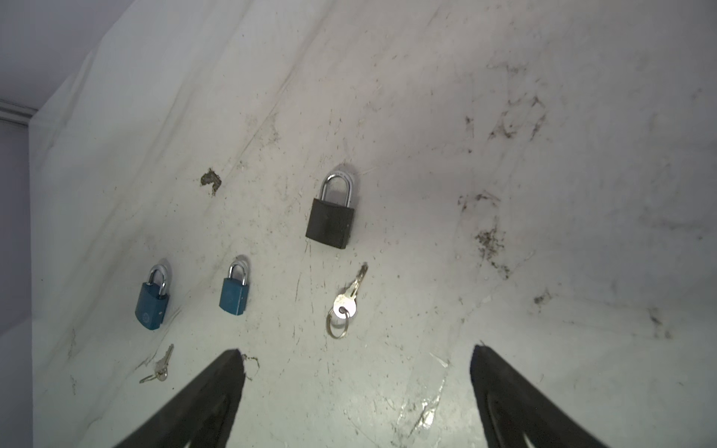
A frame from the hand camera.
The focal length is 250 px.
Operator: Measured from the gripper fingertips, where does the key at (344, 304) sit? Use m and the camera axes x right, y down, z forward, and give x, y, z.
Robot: -0.006, 0.009, 0.089
